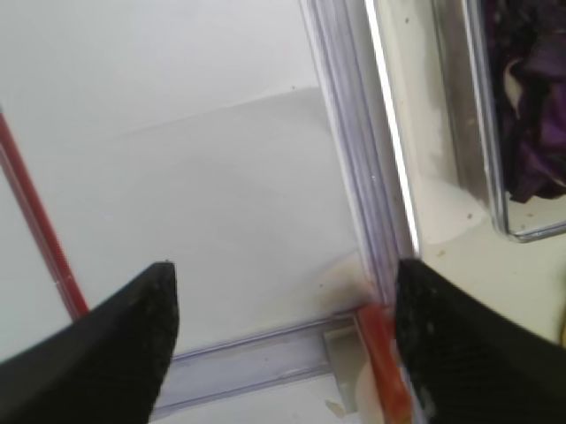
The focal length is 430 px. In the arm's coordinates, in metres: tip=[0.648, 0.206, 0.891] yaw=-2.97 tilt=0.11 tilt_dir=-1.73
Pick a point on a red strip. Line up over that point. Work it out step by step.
Red strip: pixel (12, 163)
Going straight down, the gripper lands at: (276, 190)
Gap right in the picture ~ -0.130 m
Gap up in the picture ~ 0.015 m
Picture right, in the arm's axes = (cos(yaw), sin(yaw)) = (cos(-2.97), sin(-2.97)) = (-0.985, -0.171)
Picture up, in the arm's axes = (-sin(yaw), cos(yaw)) = (0.171, -0.985)
Move = gap right * picture right + gap up * picture up = -0.130 * (-0.985, -0.171) + 0.015 * (0.171, -0.985) = (0.131, 0.007) m
Goal = tip + move = (0.648, 0.206) + (0.131, 0.007) = (0.779, 0.213) m
Length of the move = sqrt(0.131**2 + 0.007**2) = 0.131 m
Lined up before moving (within 0.02 m)? 0.131 >= 0.02, so no
